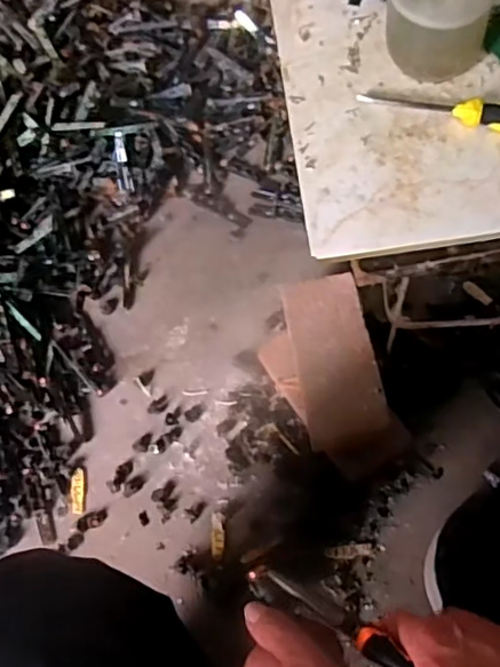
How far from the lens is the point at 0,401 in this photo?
88.3 cm

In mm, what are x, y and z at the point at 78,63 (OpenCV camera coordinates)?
(-261, -412, 1075)

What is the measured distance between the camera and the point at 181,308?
3.096ft

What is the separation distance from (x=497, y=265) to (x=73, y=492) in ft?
2.150

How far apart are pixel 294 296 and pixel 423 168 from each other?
0.377 meters

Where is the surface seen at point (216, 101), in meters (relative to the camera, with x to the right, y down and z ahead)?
(-0.046, -0.350, 1.035)

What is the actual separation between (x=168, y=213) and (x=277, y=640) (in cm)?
73.4

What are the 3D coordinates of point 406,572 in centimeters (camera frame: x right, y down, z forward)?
(19.5, 29.8, 75.7)

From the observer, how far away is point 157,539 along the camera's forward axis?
809 mm

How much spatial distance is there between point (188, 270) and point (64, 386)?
23.8 cm

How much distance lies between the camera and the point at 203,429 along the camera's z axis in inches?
33.99

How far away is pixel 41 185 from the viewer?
39.31 inches

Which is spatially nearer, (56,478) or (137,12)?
(56,478)

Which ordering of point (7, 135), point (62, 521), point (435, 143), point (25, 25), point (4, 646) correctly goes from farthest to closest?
1. point (25, 25)
2. point (7, 135)
3. point (62, 521)
4. point (435, 143)
5. point (4, 646)

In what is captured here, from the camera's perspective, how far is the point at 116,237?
0.985 metres

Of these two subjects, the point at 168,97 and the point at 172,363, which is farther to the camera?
the point at 168,97

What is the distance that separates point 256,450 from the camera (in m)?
0.837

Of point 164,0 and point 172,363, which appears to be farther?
point 164,0

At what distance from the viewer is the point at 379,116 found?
0.494 m

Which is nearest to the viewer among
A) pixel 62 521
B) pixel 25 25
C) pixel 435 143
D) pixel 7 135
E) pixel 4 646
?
pixel 4 646

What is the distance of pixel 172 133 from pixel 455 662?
86.7 centimetres

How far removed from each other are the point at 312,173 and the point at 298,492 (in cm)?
45.5

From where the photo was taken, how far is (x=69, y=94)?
101.4cm
